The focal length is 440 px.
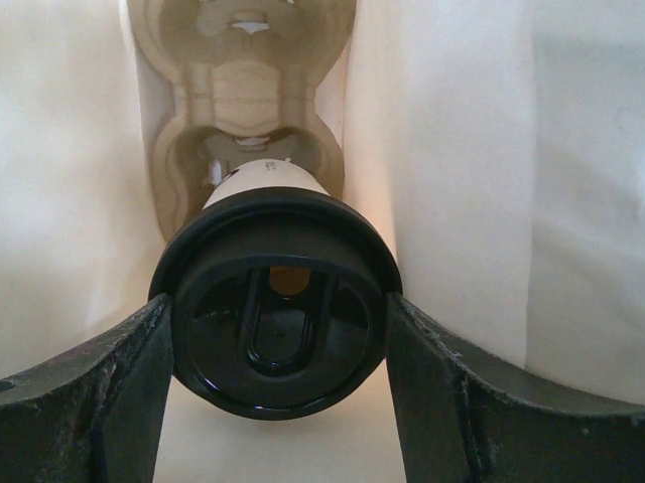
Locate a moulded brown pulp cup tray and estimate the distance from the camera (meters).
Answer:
[240,91], 0.226 meters

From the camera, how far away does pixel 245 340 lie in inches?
5.35

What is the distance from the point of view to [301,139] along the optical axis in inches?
9.67

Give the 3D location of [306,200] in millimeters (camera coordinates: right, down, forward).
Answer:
(-5, -13, 136)

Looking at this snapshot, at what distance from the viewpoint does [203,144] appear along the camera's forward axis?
9.34 inches

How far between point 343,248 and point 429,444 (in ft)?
0.193

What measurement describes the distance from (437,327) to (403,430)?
3.5cm

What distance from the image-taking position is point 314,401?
14.4 centimetres

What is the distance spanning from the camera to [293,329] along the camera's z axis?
14.0cm

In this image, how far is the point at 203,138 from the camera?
23.6 cm

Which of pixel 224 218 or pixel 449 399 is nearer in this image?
pixel 449 399

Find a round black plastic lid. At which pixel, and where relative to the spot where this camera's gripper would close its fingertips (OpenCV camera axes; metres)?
(276, 302), offset (-0.001, -0.002, -0.012)

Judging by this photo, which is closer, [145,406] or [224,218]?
[145,406]

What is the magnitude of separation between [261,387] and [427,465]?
58 millimetres

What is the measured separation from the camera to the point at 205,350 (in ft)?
0.440

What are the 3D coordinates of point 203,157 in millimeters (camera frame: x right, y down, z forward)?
(-67, -47, 239)

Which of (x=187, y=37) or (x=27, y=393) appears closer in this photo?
(x=27, y=393)

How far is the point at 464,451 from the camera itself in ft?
0.280

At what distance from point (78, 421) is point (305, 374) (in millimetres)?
80
